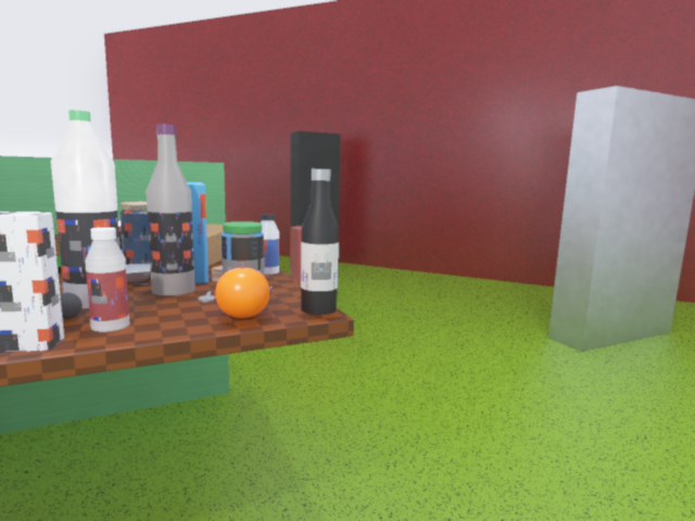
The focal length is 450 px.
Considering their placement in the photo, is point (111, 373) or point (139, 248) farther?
point (111, 373)

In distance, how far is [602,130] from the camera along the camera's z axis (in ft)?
7.339

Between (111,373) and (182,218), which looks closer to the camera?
(182,218)

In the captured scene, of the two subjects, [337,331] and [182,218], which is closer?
[337,331]

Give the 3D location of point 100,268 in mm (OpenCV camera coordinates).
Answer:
(-335, 11, 610)

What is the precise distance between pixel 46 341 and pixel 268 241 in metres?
0.500

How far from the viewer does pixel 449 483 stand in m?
1.350

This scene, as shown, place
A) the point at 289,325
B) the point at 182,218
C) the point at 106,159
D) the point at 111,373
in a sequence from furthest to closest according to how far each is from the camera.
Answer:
the point at 111,373
the point at 182,218
the point at 106,159
the point at 289,325

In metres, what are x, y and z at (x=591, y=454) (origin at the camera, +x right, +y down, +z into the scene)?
(0.821, 0.653, 1.513)

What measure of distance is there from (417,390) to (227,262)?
1.359m

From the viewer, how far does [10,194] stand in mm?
1427

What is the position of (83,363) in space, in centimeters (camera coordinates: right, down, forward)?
(-32.7, 12.7, 55.6)

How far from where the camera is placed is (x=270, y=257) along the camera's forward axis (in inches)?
39.37

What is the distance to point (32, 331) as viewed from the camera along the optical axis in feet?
1.801

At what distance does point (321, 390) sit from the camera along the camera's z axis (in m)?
1.908

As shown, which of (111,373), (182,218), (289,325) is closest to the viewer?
(289,325)

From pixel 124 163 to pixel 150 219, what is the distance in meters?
0.899

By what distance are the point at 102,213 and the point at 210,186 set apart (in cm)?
99.1

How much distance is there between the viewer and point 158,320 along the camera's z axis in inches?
26.67

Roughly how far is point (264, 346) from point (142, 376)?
1.273 m

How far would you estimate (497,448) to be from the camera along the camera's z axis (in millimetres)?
1529

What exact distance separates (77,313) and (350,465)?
1.028m

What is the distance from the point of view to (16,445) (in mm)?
1475
